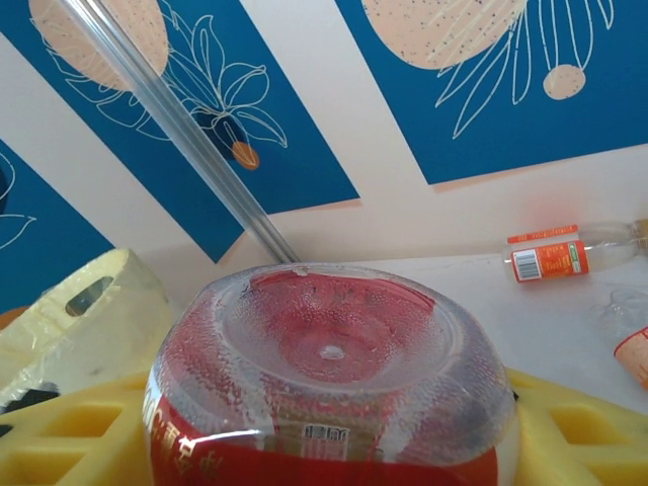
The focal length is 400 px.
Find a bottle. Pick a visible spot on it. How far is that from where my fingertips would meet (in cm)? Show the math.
Where the fingertips would meet: pixel (327, 385), depth ≈ 9.4 cm
Bottle: pixel (572, 250), depth ≈ 43.9 cm
Ahead = object depth - fingertip depth = 43.9 - 9.4 = 34.5 cm
Right of the fingertips ≈ 27.7 cm
Down from the fingertips ≈ -2.5 cm
Straight-line distance = √(ahead² + right² + down²) = √(34.5² + 27.7² + (-2.5)²) = 44.3 cm
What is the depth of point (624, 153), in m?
0.405
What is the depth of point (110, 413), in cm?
7.0
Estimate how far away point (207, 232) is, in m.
0.765
